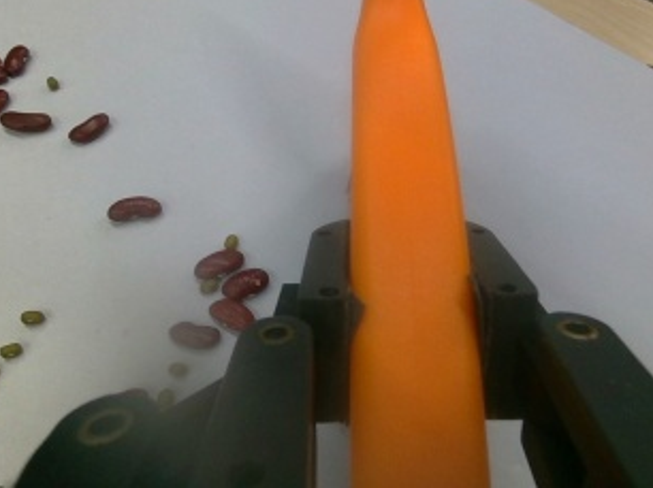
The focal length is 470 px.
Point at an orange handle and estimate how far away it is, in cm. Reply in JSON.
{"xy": [417, 408], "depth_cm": 6.9}
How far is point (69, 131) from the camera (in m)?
0.179
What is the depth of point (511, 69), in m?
0.223
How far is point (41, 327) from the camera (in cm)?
14.0
